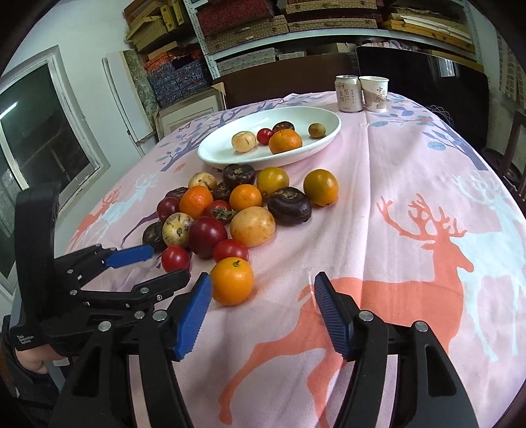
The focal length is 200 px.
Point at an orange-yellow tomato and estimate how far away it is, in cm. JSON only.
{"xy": [232, 281], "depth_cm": 13.6}
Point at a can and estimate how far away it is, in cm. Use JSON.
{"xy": [348, 94], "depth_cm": 36.5}
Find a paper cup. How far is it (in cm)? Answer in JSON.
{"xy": [375, 94], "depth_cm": 33.6}
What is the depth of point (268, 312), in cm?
14.2
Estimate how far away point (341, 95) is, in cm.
37.9
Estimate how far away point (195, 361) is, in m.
0.123
